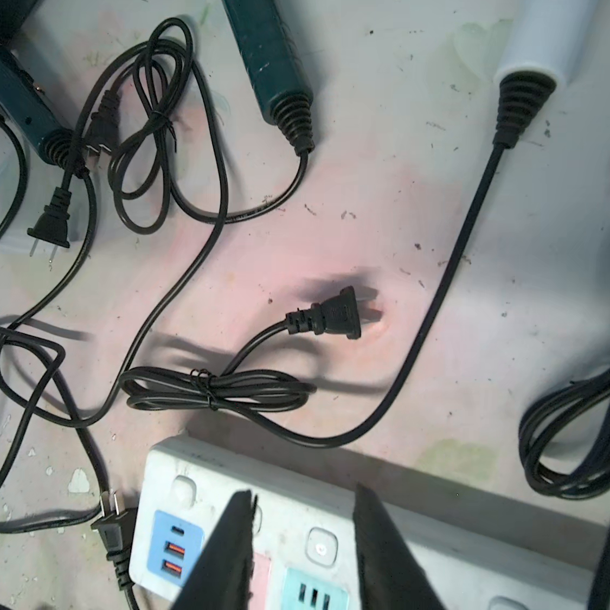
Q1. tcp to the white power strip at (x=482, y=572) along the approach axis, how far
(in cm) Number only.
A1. 3.1

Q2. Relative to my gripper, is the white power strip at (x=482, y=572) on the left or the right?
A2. right

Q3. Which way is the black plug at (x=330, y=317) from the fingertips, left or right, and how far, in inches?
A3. 0.7 right

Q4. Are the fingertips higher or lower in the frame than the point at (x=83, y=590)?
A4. higher

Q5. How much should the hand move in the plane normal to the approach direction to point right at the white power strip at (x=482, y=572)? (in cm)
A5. 8.2 right, then 8.5 down

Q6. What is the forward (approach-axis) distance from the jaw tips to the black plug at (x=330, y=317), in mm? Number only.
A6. 112

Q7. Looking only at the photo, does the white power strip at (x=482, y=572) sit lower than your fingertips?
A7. yes

